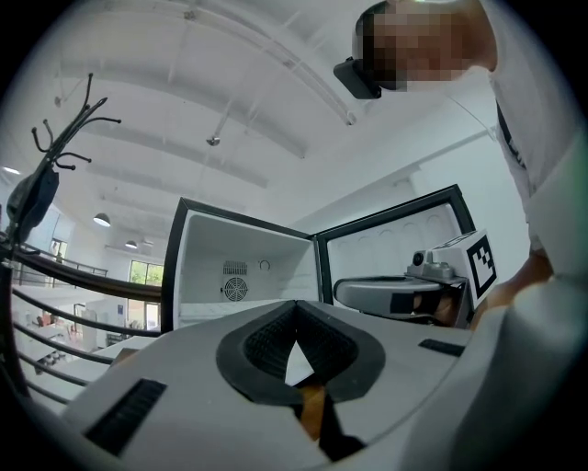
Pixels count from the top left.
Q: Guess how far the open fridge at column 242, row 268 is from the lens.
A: 51 centimeters
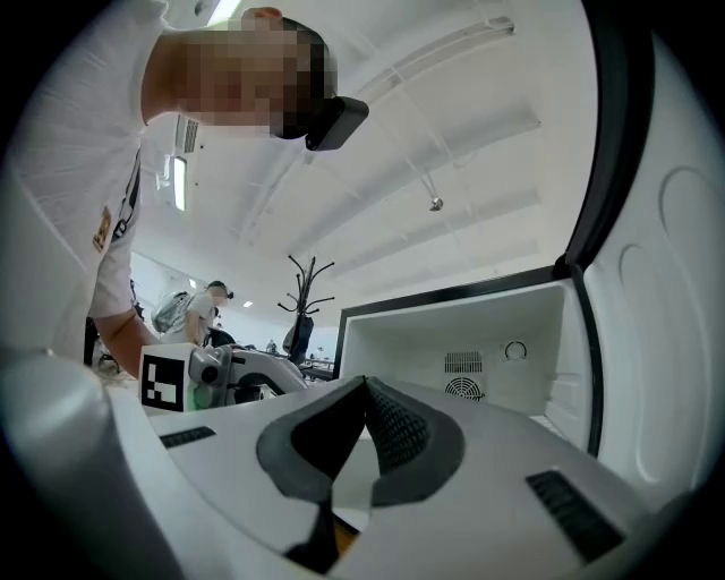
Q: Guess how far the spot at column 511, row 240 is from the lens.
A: 328 centimeters
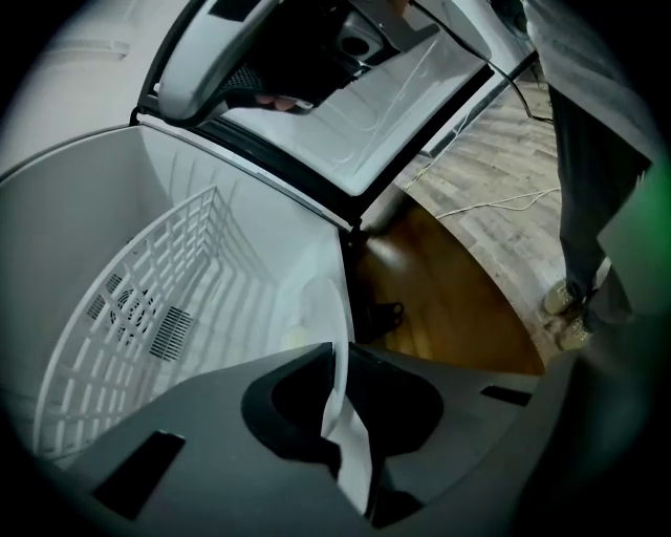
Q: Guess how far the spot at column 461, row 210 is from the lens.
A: 84 centimeters
